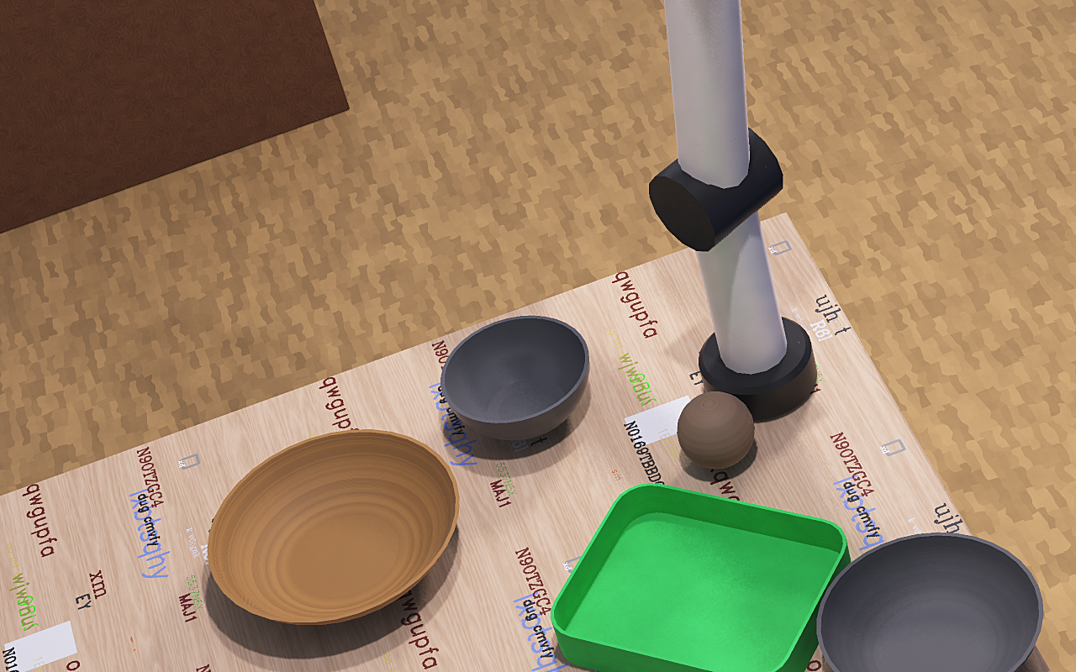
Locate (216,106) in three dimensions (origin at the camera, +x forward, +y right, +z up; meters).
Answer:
(3.898, -0.419, 0.299)

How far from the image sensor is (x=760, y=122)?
3763mm

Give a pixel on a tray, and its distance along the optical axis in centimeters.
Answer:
[698, 585], 212.0 centimeters

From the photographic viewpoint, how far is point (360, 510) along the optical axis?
7.369ft

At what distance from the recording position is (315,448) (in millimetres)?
2262

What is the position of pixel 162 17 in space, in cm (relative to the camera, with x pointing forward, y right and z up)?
(379.1, -47.5, 40.4)

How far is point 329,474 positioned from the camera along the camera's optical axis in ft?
7.420

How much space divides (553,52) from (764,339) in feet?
5.930

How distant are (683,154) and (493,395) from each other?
31.2 centimetres

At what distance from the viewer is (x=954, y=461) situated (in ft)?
10.738

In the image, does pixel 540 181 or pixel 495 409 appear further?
pixel 540 181

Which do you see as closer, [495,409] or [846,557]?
[846,557]

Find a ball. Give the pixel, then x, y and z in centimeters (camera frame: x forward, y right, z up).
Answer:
[715, 430], at (216.4, 12.8, -6.8)

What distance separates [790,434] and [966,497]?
1060 mm

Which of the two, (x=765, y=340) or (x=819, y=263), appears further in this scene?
(x=819, y=263)

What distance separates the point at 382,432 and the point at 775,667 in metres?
0.377

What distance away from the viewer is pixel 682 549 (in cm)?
214.8

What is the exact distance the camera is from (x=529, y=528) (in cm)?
220.0

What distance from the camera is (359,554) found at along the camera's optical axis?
2.213 m
